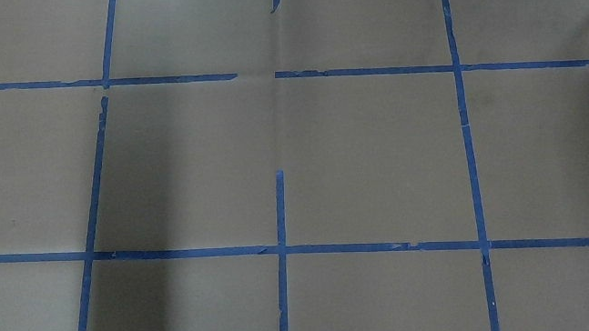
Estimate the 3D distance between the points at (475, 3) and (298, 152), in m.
0.340
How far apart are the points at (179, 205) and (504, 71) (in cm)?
47.3
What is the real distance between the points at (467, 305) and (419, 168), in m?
0.173
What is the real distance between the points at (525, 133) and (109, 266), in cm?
55.8
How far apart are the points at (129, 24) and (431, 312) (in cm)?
56.3
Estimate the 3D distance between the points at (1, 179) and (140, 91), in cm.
21.5
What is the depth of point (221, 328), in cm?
75.0
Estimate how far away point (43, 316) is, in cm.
76.8
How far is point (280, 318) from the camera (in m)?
0.752
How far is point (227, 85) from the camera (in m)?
0.883
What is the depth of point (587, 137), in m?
0.826
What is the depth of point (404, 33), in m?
0.902
